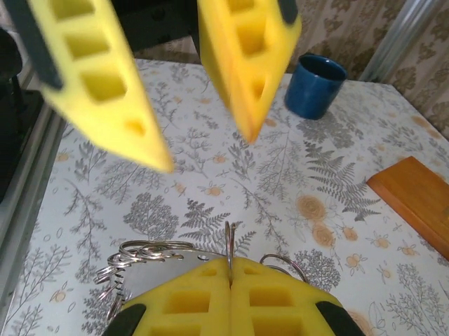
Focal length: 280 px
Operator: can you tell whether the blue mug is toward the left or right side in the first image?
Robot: right
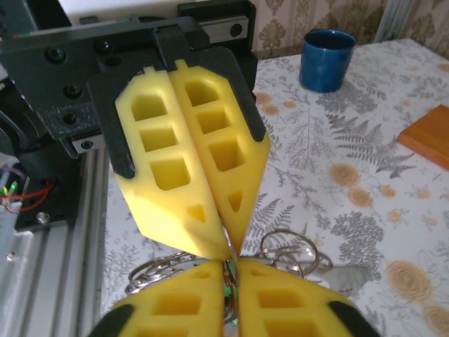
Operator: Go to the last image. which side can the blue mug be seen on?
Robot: right
